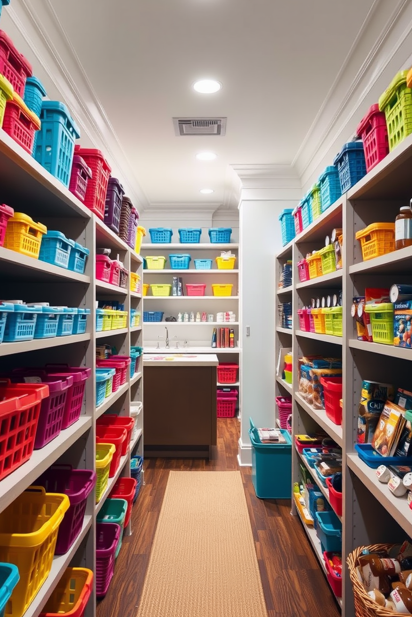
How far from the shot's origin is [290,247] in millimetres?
3492

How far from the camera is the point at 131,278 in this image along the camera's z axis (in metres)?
3.22

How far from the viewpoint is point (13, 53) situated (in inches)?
50.0

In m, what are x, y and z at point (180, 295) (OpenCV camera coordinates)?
(-0.35, -0.18, 5.95)

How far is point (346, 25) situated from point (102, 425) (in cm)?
261

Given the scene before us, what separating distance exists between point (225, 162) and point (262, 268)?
1091mm

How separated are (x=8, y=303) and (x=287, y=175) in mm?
3626

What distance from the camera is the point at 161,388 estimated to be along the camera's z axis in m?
4.09

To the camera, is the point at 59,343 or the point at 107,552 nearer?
the point at 59,343

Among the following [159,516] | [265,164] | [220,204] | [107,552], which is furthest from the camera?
[220,204]

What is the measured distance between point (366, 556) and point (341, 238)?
143 cm

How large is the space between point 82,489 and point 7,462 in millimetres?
526

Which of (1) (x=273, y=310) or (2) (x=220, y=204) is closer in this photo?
(1) (x=273, y=310)

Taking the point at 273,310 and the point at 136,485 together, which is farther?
the point at 273,310

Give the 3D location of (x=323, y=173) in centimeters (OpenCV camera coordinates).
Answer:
(65, -75, 239)

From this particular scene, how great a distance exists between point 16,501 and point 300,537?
1.95 meters

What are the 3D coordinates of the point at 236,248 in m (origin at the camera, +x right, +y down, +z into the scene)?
(0.45, -0.88, 6.19)

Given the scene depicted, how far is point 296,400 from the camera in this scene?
306 centimetres

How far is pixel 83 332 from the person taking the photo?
187 centimetres

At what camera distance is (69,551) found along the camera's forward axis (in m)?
1.56

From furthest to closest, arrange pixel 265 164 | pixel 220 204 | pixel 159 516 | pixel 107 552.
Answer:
1. pixel 220 204
2. pixel 265 164
3. pixel 159 516
4. pixel 107 552

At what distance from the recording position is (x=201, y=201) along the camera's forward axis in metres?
5.69

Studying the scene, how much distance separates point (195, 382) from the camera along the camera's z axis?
161 inches
